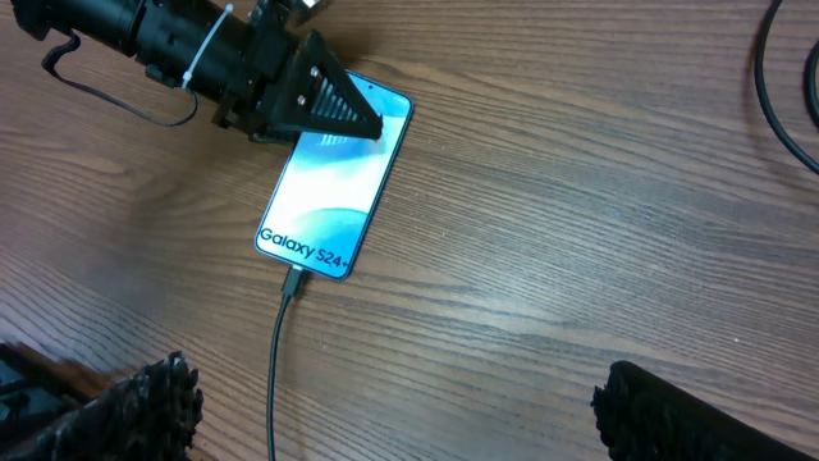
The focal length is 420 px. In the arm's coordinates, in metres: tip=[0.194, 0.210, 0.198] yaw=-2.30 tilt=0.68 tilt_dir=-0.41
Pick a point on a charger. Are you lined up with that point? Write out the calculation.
Charger: pixel (273, 372)
Spot straight below the gripper: (478, 339)
Offset right in the image ~ -0.161 m
Offset up in the image ~ -0.028 m
Image right, in the arm's axes = (cos(yaw), sin(yaw)) = (cos(-2.30), sin(-2.30)) = (-0.666, -0.746)
Image up, in the arm's axes = (-sin(yaw), cos(yaw)) = (0.746, -0.666)
Move = offset right * image right + offset up * image up = -0.161 * (-0.666, -0.746) + (-0.028) * (0.746, -0.666) = (0.086, 0.139) m
Goal = tip + move = (0.194, 0.210) + (0.086, 0.139) = (0.280, 0.349) m
Length of the move = sqrt(0.086**2 + 0.139**2) = 0.163 m
Lined up (within 0.02 m)? 0.163 >= 0.02, so no
